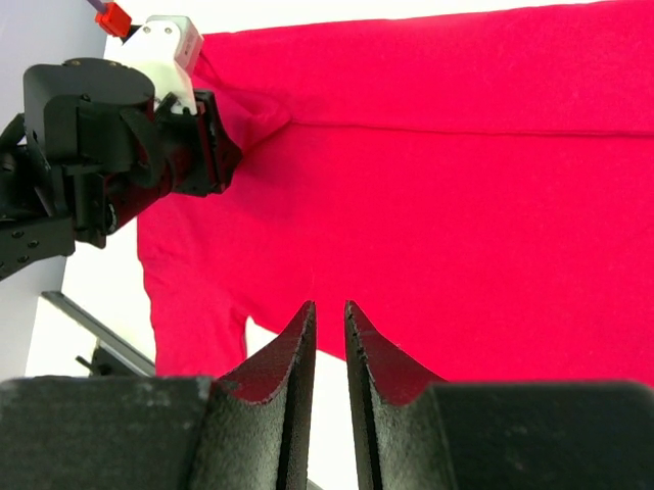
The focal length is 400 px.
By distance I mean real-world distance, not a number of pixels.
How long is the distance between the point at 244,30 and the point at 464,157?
320 mm

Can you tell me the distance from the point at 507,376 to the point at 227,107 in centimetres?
41.9

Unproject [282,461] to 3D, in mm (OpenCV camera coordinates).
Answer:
(-8, 32, 60)

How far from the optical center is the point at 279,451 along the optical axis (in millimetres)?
56

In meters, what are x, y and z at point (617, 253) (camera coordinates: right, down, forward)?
(0.217, 0.002, 0.305)

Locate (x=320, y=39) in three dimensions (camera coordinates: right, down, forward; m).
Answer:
(-0.016, -0.229, 0.430)

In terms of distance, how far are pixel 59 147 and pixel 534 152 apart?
13.80 inches

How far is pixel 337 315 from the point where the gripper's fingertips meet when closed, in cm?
28.2

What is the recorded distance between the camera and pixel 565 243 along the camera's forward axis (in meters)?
0.323

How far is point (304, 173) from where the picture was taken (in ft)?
1.462

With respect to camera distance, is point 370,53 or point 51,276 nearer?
point 370,53

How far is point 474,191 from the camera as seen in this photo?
35.8 centimetres

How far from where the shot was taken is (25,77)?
0.236 meters

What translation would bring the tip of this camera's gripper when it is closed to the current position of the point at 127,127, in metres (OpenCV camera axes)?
(-0.133, -0.098, 0.108)

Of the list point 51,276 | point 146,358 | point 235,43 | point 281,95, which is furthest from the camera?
point 51,276

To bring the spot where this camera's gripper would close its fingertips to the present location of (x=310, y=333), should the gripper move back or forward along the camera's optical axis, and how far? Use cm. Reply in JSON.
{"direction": "back", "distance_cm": 3.1}

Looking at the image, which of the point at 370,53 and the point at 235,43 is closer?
the point at 370,53

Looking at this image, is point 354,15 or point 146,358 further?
point 146,358

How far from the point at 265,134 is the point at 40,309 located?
0.583 metres

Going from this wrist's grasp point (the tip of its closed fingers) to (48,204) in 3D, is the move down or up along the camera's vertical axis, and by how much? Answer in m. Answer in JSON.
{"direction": "up", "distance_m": 0.049}

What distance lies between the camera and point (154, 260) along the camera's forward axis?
576 millimetres

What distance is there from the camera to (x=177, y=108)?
0.348 metres

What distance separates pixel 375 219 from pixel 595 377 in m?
0.229

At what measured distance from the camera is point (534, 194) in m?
0.334

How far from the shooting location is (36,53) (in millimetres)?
605

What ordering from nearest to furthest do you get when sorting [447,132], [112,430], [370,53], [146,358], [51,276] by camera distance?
[112,430]
[447,132]
[370,53]
[146,358]
[51,276]

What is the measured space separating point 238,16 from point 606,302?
0.502m
